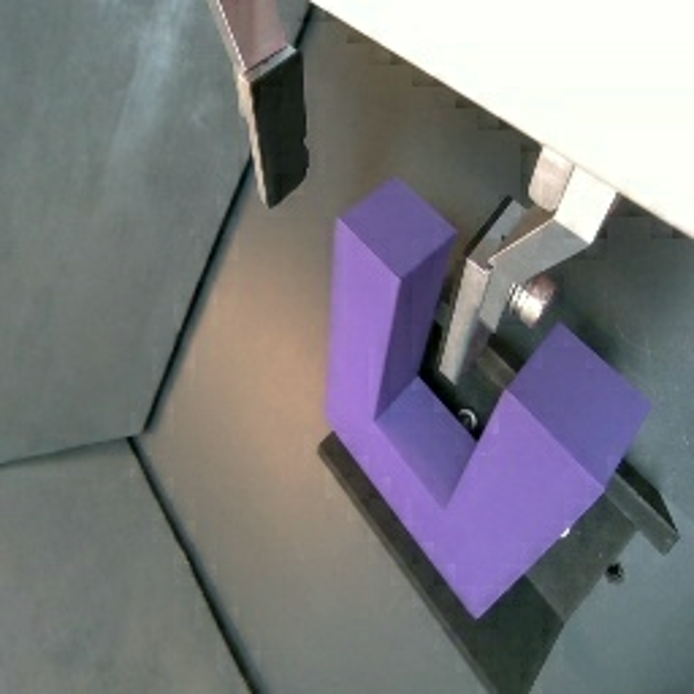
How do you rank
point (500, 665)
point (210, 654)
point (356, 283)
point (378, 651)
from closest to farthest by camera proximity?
1. point (356, 283)
2. point (500, 665)
3. point (378, 651)
4. point (210, 654)

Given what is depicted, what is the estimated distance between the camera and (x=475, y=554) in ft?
0.522

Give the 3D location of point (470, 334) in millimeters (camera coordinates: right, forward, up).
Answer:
(36, 117, 2)

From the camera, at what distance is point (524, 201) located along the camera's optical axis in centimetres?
20.1

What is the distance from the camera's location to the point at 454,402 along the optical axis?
0.693ft

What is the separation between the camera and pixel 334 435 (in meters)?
0.218

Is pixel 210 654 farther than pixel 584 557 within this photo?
Yes

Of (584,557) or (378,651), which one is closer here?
(584,557)

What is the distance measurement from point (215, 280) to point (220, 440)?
0.088 m

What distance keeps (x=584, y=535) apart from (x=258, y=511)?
0.631 ft

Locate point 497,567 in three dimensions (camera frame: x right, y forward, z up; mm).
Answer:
(57, 152, -60)

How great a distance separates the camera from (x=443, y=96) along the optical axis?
222 mm

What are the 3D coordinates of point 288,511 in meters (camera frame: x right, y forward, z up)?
(-0.033, 0.272, -0.079)

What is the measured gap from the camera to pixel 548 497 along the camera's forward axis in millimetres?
118

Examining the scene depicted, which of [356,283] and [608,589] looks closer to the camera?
[356,283]

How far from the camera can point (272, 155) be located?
0.505 feet

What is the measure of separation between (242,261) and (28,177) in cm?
14.6

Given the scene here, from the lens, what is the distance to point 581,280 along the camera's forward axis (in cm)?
18.8

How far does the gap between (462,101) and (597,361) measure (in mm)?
137

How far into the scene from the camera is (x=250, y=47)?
13.5 centimetres

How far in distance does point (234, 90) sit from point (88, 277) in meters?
0.145

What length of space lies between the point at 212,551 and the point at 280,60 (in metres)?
0.260

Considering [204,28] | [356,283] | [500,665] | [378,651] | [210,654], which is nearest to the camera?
[356,283]
